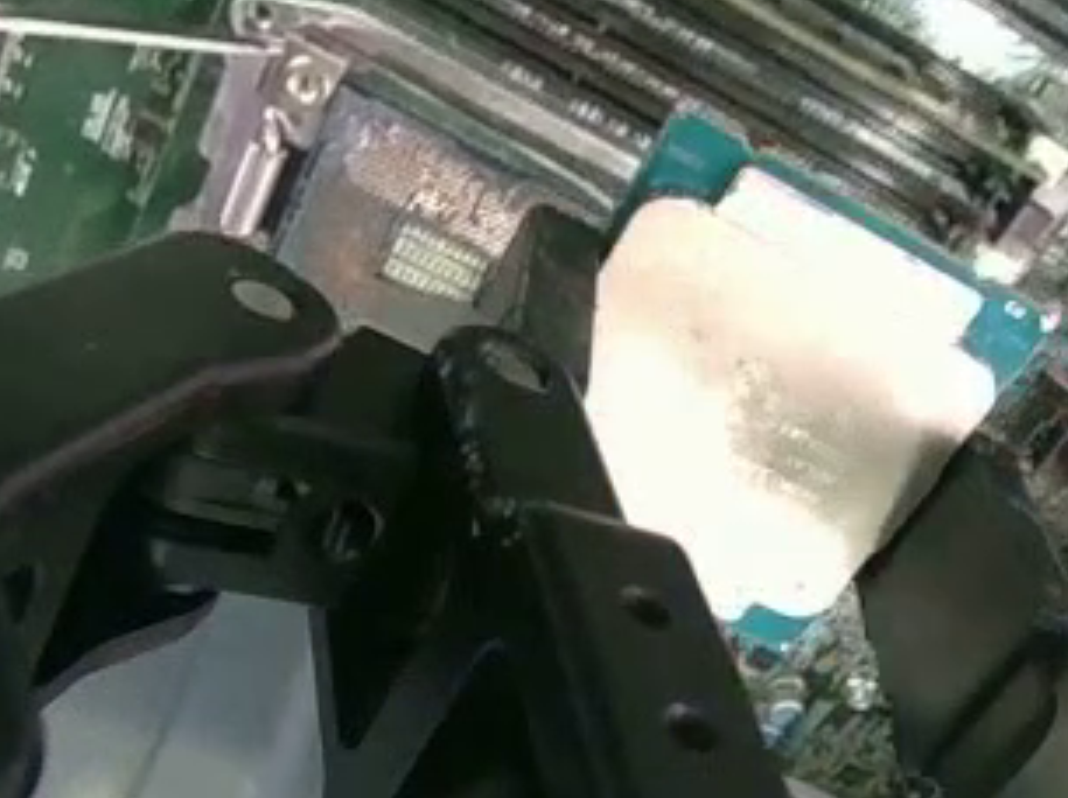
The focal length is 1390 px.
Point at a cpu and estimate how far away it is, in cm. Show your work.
Pixel: (775, 407)
Opposite edges: (598, 286), (922, 493)
Size in the image = √((922 - 598)² + (493 - 286)²) = 384 px
Real size ≈ 4.2 cm
Depth = focal length × real size / size in the image = 1390 × 4.2 / 384 = 15.2 cm
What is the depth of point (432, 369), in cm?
11.1
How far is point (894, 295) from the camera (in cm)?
13.9
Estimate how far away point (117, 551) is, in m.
0.098
